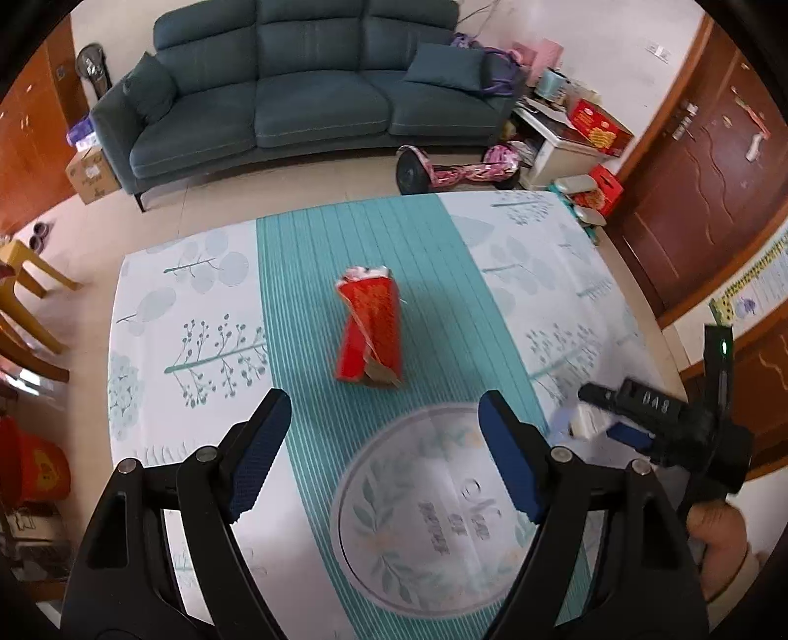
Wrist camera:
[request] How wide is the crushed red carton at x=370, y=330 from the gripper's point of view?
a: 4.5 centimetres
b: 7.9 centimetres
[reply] a
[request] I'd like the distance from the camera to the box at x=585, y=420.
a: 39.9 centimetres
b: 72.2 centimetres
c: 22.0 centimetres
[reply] c
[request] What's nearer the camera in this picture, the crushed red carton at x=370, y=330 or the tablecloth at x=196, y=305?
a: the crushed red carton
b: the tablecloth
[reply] a
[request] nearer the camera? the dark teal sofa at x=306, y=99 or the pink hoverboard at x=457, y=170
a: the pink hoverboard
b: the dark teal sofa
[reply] b
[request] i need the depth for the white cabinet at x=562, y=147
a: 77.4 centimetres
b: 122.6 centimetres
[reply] b
